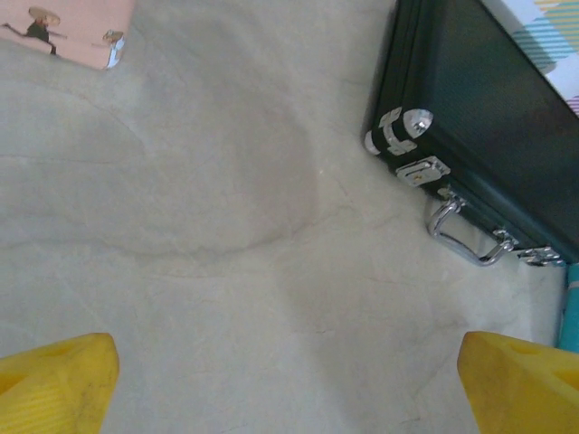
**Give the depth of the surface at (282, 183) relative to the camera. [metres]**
Approximately 0.267m

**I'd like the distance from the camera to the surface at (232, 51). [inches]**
Approximately 10.4in

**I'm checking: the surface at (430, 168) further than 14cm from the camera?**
Yes

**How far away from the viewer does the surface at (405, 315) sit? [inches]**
Approximately 12.2in

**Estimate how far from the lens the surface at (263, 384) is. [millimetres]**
Approximately 229mm

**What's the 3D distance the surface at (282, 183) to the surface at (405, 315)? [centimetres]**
Approximately 16.1cm

